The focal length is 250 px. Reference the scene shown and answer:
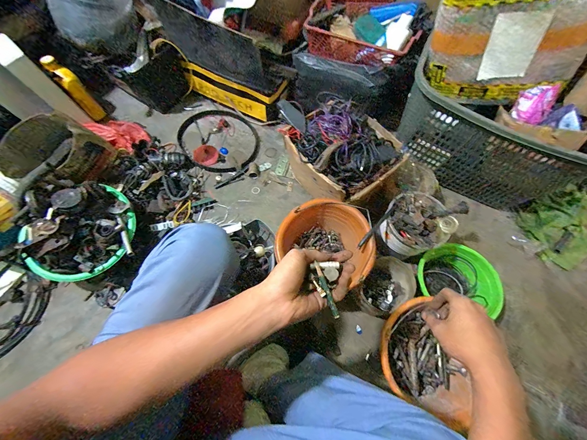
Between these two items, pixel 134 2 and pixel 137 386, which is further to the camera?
pixel 134 2

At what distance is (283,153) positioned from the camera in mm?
939

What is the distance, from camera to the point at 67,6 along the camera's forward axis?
2.390 feet

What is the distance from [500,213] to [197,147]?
1.105m

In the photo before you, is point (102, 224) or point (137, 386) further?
point (102, 224)

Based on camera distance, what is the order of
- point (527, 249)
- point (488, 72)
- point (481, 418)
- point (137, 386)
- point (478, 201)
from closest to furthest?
1. point (137, 386)
2. point (481, 418)
3. point (488, 72)
4. point (527, 249)
5. point (478, 201)

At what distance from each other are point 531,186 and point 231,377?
104.8cm

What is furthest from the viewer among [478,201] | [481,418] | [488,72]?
[478,201]

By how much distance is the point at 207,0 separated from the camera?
712 mm

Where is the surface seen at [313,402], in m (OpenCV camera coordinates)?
(0.033, 0.309, 0.425)

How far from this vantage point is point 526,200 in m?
0.832

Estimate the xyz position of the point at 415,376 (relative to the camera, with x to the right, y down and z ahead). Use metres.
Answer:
(0.286, 0.365, 0.585)

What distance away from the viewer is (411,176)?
2.514ft

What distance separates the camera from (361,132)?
0.663m

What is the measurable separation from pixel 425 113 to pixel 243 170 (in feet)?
2.046

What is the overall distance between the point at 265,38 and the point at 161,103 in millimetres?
488

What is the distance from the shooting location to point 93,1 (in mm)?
761

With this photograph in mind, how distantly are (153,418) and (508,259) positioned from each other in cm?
106.9

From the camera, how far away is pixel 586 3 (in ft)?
1.630

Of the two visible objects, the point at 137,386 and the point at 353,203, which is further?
the point at 353,203

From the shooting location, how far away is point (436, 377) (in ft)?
1.990

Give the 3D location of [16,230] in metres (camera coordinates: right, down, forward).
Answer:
(-0.707, 0.028, 0.639)

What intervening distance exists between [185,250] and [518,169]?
1.031 meters
